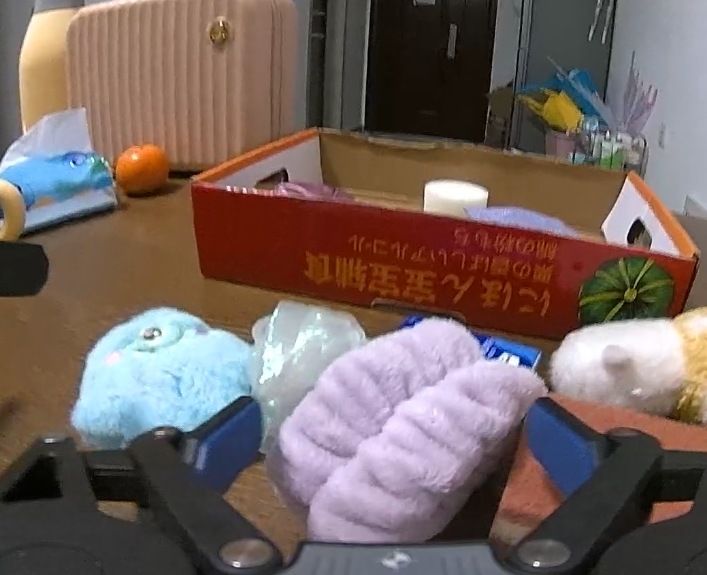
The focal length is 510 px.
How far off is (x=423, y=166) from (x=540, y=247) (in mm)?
253

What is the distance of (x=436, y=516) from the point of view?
0.12 meters

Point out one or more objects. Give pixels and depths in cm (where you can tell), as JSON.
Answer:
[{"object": "white cylinder", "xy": [454, 196]}, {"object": "white-and-yellow plush", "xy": [703, 373], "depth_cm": 18.8}, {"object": "rust-coloured cloth", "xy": [594, 421]}, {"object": "red cardboard box", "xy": [397, 264], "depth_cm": 30.4}, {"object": "blue packet", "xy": [505, 349]}, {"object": "purple plush", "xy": [397, 434], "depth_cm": 12.2}]

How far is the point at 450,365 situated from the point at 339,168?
41.8 cm

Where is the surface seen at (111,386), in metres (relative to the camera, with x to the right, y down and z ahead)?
(-0.102, 0.041, 0.193)

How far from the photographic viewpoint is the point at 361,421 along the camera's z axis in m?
0.13

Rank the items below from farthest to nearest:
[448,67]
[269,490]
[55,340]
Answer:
[448,67]
[55,340]
[269,490]

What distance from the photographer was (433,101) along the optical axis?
4606 millimetres

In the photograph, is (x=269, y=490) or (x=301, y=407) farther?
(x=269, y=490)

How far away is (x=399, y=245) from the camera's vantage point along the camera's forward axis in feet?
0.97

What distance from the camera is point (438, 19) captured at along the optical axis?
4.23 metres

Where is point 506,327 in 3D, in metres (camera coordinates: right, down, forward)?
(0.093, 0.024, 0.300)

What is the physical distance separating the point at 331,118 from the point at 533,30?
1.93 meters

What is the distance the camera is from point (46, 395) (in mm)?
236

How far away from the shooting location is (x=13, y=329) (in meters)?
0.29

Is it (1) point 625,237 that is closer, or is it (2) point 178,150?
(1) point 625,237

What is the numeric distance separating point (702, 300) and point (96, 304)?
1.539 ft

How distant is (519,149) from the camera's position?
2.90 m
